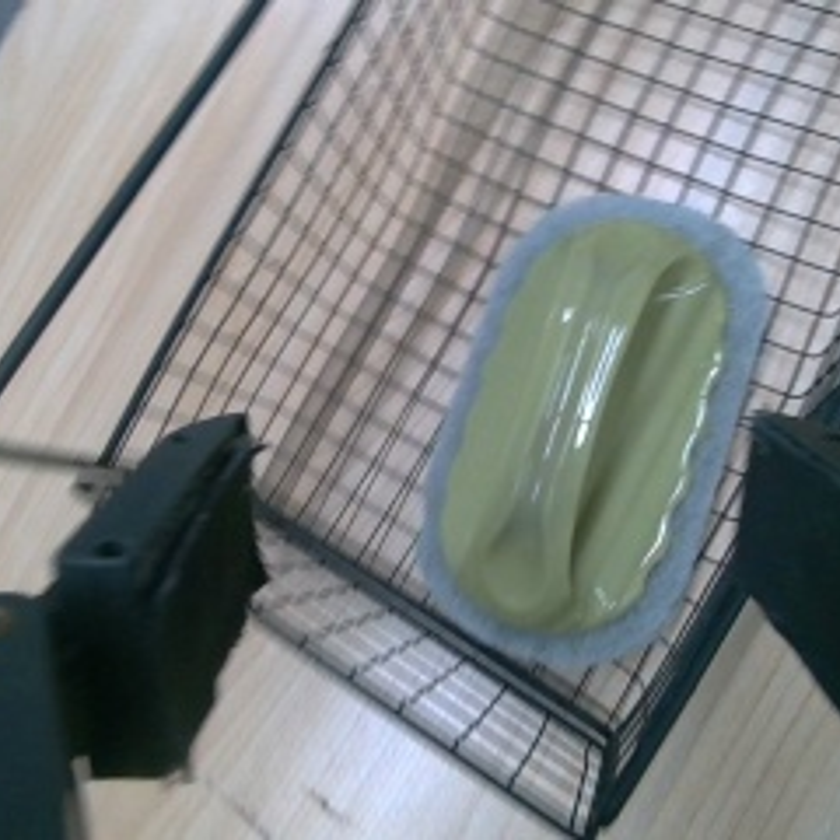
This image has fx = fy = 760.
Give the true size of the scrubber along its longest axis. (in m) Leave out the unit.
0.131
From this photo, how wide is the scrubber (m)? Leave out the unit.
0.076
